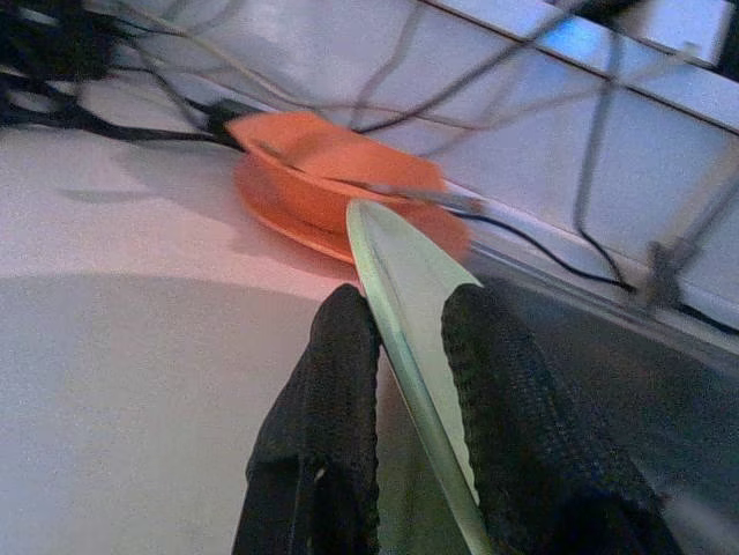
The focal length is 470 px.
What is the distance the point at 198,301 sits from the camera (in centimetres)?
27.0

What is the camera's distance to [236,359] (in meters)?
0.241

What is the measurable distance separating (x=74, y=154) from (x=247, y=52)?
249 millimetres

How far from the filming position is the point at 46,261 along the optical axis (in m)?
0.251

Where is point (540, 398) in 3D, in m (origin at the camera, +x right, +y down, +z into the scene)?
(0.023, 0.016, 0.063)

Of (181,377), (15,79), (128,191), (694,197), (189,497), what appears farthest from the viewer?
(694,197)

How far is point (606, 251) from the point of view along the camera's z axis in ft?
1.801

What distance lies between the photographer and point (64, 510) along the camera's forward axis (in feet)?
0.508

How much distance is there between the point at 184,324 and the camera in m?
0.251

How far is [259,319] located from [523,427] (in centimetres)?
23.0

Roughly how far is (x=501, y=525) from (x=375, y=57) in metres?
0.523

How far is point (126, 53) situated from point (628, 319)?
63.5 centimetres

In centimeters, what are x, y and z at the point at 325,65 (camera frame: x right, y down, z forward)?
(-5.4, -23.9, 52.3)

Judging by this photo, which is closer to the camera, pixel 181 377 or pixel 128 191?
pixel 181 377

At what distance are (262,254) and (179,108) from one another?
0.295 m

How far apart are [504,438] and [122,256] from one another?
27.5cm

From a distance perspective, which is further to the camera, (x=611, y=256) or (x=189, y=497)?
(x=611, y=256)

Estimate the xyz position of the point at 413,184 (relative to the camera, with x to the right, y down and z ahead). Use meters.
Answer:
(0.039, -0.088, 0.444)

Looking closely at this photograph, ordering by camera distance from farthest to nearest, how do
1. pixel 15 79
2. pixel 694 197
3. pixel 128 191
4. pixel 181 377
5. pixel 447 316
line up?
1. pixel 694 197
2. pixel 15 79
3. pixel 128 191
4. pixel 181 377
5. pixel 447 316

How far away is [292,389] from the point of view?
0.071 m

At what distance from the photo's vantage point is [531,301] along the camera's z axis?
48.9 centimetres

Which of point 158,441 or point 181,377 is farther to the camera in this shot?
point 181,377

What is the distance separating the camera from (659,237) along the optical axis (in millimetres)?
541
